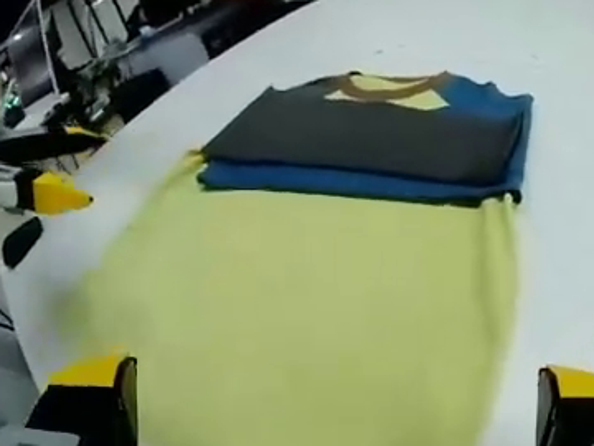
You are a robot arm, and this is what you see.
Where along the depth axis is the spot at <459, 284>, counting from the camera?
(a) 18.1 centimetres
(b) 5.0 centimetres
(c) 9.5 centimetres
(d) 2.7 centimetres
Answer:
a
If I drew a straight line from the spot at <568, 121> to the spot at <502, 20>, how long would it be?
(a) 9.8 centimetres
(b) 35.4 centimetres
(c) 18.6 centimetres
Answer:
b
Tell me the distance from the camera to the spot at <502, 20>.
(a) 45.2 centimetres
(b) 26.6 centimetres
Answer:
a
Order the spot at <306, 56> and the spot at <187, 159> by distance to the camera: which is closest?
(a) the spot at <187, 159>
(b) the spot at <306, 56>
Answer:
a
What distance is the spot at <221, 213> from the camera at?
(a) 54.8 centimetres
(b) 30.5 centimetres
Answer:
b
